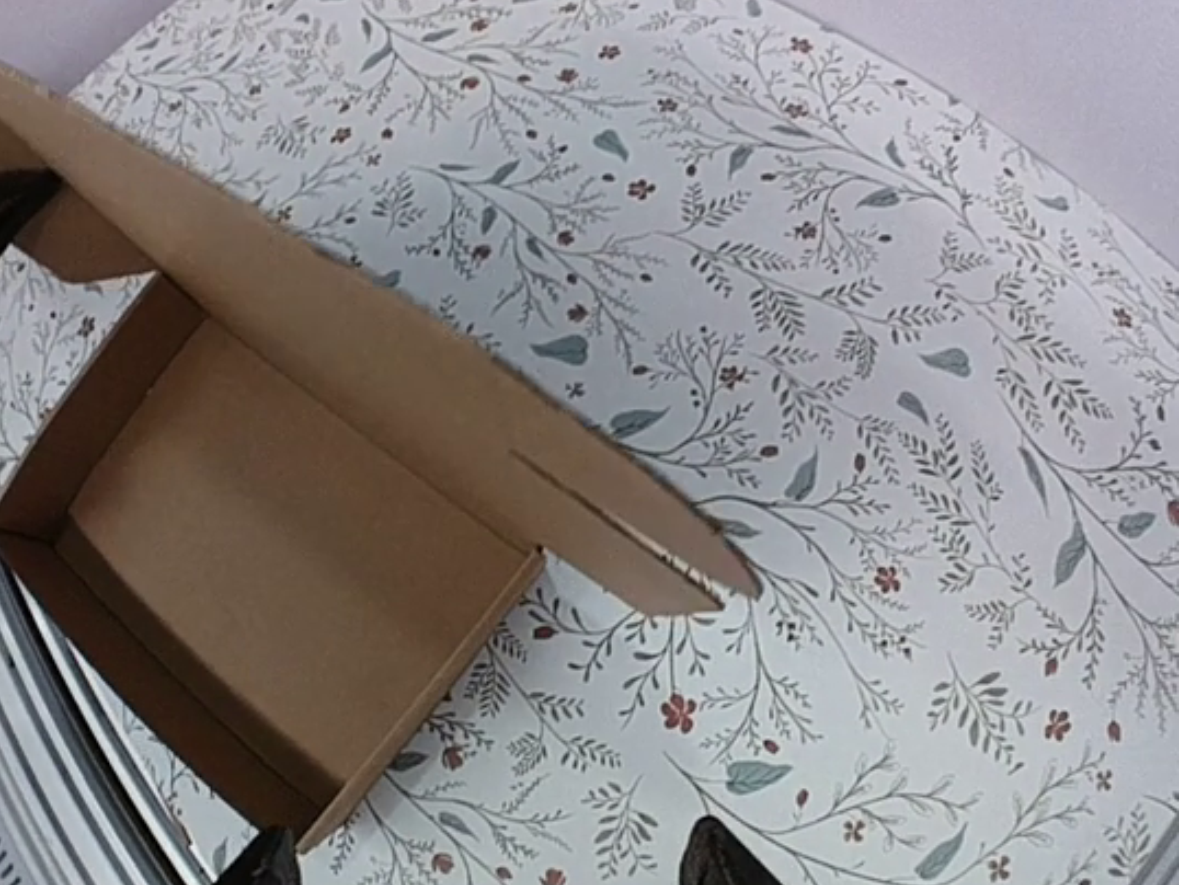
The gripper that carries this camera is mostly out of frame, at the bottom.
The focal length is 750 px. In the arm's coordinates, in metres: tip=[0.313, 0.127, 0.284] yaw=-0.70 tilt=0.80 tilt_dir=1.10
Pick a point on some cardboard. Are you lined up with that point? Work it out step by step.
Cardboard: pixel (290, 496)
Where the gripper would land if lowered vertically: (617, 762)
Gap right in the picture ≈ -0.174 m
Gap up in the picture ≈ 0.150 m
Picture right, in the arm's axes = (cos(yaw), sin(yaw)) = (cos(-0.70), sin(-0.70)) = (0.765, -0.644)
Picture up, in the arm's axes = (-sin(yaw), cos(yaw)) = (0.644, 0.765)
Move = gap right × picture right + gap up × picture up = -0.174 × (0.765, -0.644) + 0.150 × (0.644, 0.765) = (-0.037, 0.227) m
Target = tip + move = (0.313, 0.127) + (-0.037, 0.227) = (0.276, 0.354) m
Length of the move = √((-0.037)² + 0.227²) = 0.230 m
Lined up (within 0.02 m)? 0.230 ≥ 0.02, so no
